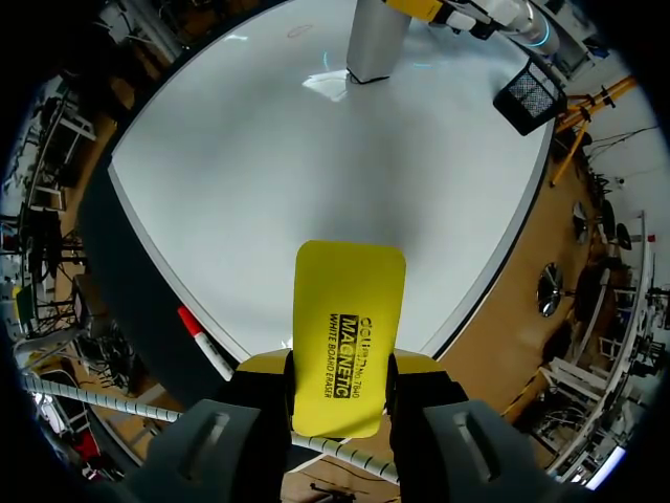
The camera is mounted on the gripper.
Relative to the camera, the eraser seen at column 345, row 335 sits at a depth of 10.4 centimeters.
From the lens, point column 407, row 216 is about 20.7 centimeters away.
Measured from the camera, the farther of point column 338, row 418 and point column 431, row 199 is point column 431, row 199.
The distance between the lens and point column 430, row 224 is 20.8 centimeters.
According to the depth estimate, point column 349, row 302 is 10.4 centimeters from the camera.
